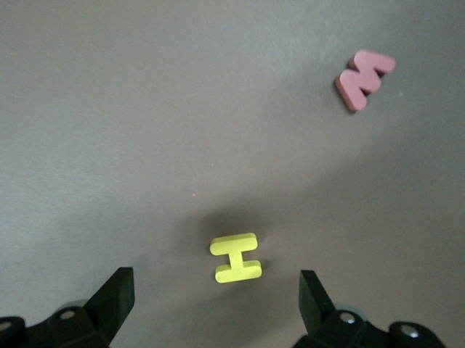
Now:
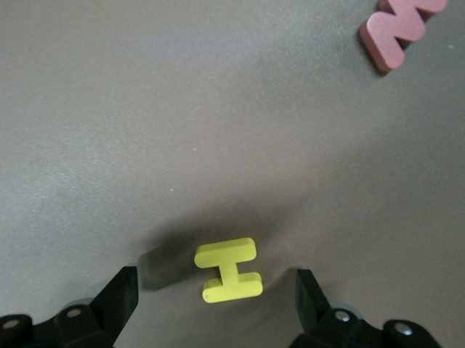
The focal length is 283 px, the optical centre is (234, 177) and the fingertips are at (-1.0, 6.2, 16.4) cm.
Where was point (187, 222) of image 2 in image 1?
[204, 219]
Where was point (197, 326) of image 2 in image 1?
[210, 301]
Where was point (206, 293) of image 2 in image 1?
[218, 275]
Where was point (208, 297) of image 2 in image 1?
[219, 278]
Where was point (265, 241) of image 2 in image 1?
[264, 236]
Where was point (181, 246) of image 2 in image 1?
[199, 237]
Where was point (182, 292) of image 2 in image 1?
[199, 273]
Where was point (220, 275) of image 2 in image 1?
[229, 261]
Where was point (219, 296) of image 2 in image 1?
[228, 277]
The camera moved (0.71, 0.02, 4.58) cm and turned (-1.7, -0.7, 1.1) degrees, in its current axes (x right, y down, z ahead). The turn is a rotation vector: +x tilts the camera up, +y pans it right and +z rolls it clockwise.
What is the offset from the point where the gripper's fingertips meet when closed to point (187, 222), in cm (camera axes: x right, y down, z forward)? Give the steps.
Same point in image 1: (204, 219)
Lens distortion: small
Without the rotation = (204, 219) rotated by (1.7, 0.7, -1.1) degrees = (208, 211)
Parallax in x = 208 - 187 = 21 px
Pixels from centre = 208 - 234 = -26 px
Depth = (focal length · move right - pixels from centre · move ahead) / parallax = (283 · 0.71 - (-26) · 4.58) / 21 = (200.93 - (-119.08)) / 21 = 320.01 / 21 = 15.2 cm
Right of the camera = (x - centre x) · depth / focal length = (187 - 234) · 15.2 / 283 = -2.5 cm
Down from the camera = (y - centre y) · depth / focal length = (222 - 177) · 15.2 / 283 = 2.4 cm
Offset = (right, down, depth) - fingertips = (-2.5, 2.4, 15.2) - (-1.0, 6.2, 16.4) = (-1.5, -3.8, -1.2) cm
Between the fingers? no
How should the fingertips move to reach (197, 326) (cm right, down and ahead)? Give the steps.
Same point in image 1: (210, 301)
Lens distortion: small
Without the rotation = (210, 301) rotated by (1.7, 0.7, -1.1) degrees = (216, 291)
Parallax in y = 291 - 326 = -35 px
Pixels from centre = 291 - 177 = 114 px
Depth = (focal length · move down - pixels from centre · move ahead) / parallax = (283 · 0.02 - 114 · 4.58) / (-35) = (5.66 - 522.12) / (-35) = -516.46 / (-35) = 14.8 cm
Right of the camera ≈ -2.0 cm
Down from the camera ≈ 8.0 cm
Offset = (right, down, depth) - fingertips = (-2.0, 8.0, 14.8) - (-1.0, 6.2, 16.4) = (-1.0, 1.8, -1.6) cm
Between the fingers? maybe
